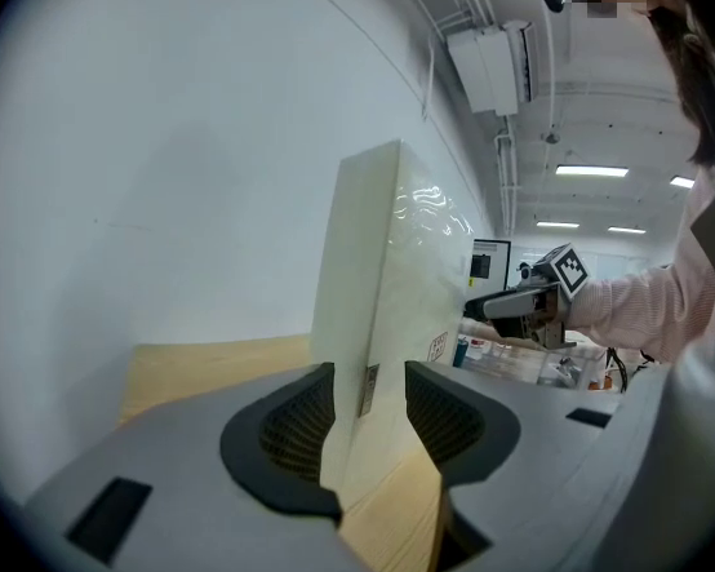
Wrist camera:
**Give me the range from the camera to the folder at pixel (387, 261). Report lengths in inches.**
4.6

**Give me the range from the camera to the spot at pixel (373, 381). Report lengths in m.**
0.114

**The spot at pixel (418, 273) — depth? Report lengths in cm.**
13.6

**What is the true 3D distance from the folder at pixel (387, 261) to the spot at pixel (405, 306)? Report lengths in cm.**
3.5

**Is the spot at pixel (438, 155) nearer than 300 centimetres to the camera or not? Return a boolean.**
True

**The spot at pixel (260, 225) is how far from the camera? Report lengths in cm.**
47.1

